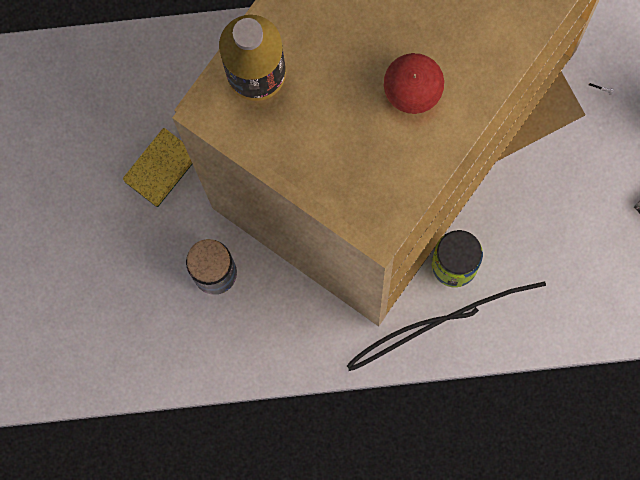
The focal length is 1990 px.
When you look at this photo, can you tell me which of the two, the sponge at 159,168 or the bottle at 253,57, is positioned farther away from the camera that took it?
the sponge
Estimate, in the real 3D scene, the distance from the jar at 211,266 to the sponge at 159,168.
0.20 metres
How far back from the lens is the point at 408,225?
2.14 metres
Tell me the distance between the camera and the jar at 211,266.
2.62 metres
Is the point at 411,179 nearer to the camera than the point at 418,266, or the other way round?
the point at 411,179
